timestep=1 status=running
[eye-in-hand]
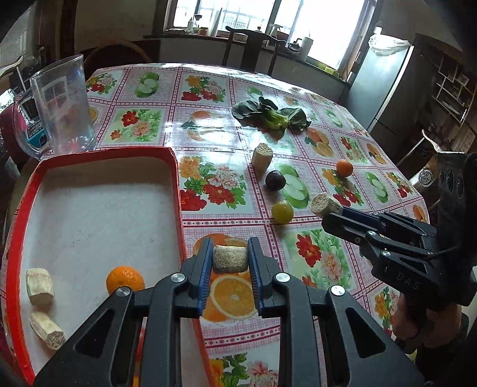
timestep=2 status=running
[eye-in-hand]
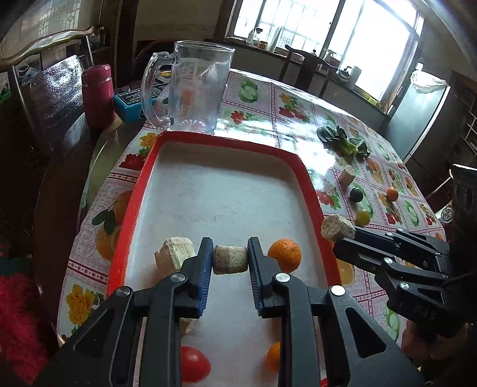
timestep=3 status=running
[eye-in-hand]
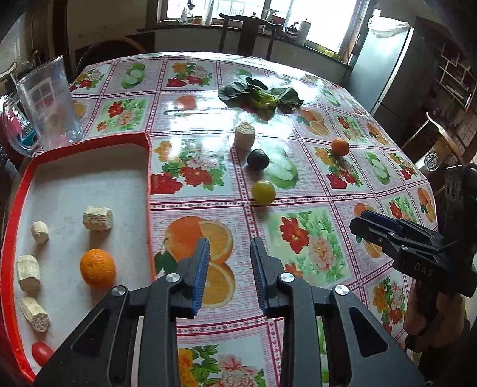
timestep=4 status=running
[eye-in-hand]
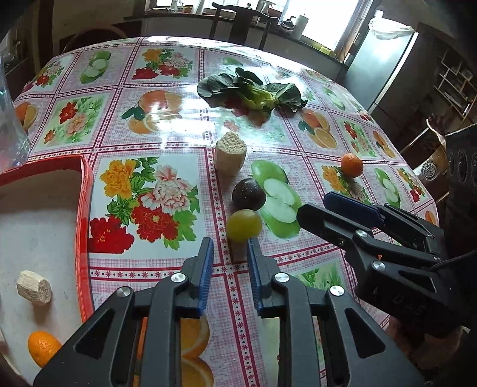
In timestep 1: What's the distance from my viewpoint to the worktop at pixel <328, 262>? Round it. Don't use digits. Nineteen centimetres
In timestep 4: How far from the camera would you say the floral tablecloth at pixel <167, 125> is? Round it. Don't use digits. Nineteen centimetres
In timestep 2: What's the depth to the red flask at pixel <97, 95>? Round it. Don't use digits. Twenty-four centimetres
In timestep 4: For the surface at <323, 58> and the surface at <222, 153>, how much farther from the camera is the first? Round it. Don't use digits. Ninety-five centimetres
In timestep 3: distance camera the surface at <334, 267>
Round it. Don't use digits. Seventeen centimetres
